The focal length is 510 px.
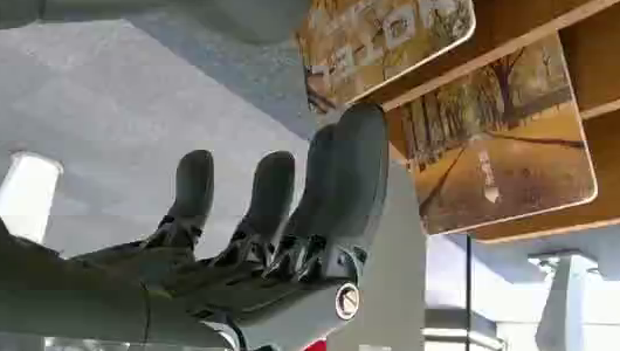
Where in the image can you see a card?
(384, 2)

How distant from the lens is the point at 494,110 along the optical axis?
139 millimetres

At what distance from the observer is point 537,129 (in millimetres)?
129

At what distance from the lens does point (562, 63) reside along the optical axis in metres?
0.124

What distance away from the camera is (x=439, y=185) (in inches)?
6.01

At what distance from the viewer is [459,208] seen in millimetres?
147

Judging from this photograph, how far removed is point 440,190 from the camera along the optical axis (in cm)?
15.2
